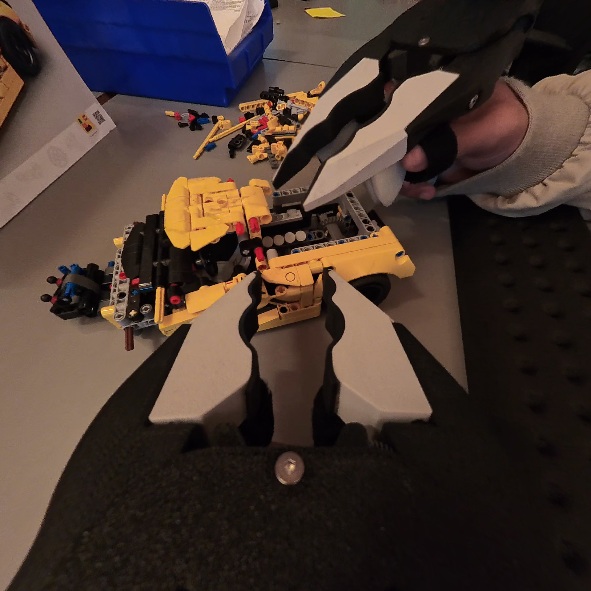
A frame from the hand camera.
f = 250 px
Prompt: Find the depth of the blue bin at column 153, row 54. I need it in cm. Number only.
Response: 31.7

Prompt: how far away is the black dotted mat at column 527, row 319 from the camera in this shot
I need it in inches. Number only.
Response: 6.6

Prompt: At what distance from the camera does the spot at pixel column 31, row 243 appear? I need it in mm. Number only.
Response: 226

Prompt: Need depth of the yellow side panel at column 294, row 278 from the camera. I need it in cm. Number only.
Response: 15.1

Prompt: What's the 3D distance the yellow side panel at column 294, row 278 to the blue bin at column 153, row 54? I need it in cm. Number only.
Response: 38.6

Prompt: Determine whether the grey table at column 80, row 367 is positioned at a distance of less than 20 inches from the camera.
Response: yes

